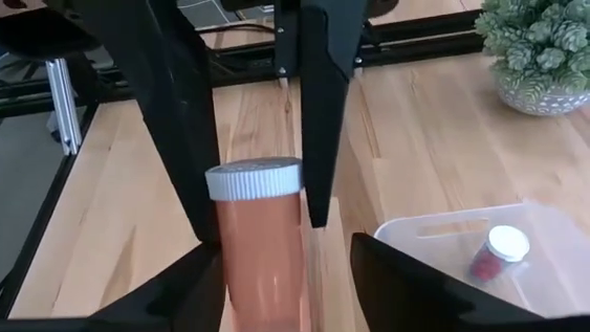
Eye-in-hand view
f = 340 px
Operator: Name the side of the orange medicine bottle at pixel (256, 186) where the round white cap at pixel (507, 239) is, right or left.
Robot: right
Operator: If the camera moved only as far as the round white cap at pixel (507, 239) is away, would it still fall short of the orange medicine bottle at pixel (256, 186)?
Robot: no
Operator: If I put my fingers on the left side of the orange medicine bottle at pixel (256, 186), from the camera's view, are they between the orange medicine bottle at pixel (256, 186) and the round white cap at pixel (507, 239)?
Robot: no
